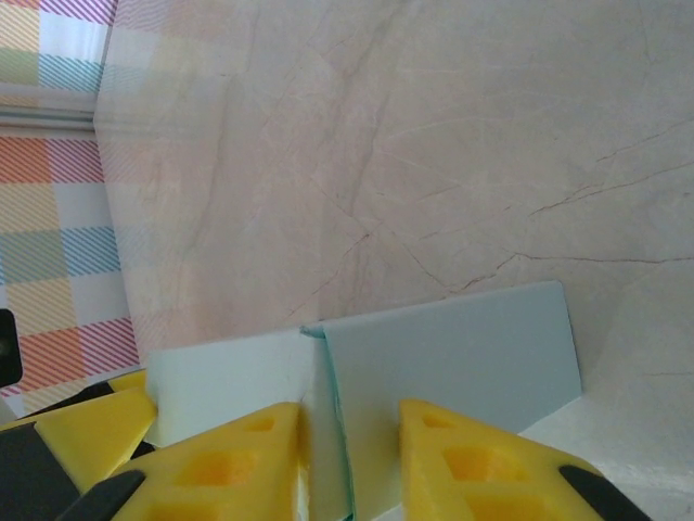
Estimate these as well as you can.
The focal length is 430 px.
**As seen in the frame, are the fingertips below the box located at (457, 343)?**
Yes.

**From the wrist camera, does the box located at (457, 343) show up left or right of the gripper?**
Right, as far as I can tell.

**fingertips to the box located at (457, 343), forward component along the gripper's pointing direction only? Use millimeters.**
About 26 mm, forward only.

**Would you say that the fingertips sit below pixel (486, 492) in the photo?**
No.

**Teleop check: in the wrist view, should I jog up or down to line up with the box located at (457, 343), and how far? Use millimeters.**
Target offset 2 mm up.

